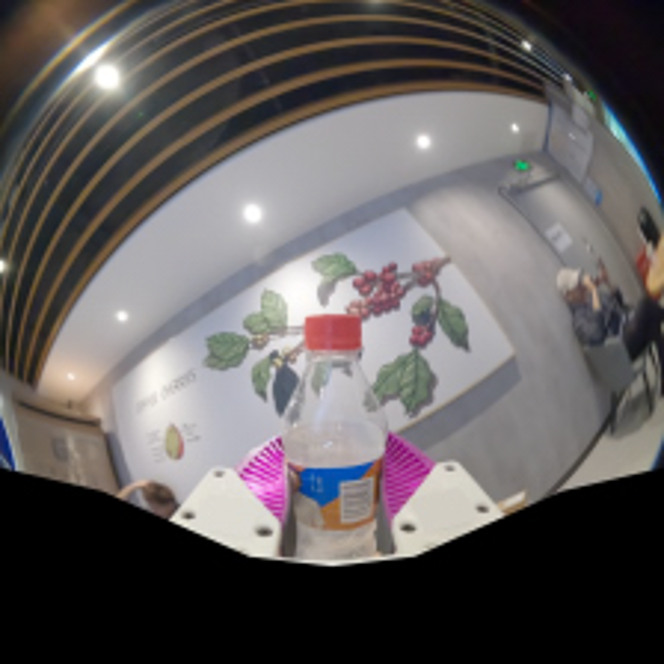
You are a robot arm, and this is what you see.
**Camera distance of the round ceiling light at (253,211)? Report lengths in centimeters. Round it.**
150 cm.

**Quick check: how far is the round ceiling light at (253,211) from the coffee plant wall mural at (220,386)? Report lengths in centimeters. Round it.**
114 cm.

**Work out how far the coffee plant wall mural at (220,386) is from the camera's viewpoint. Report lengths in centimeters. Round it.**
151 cm.

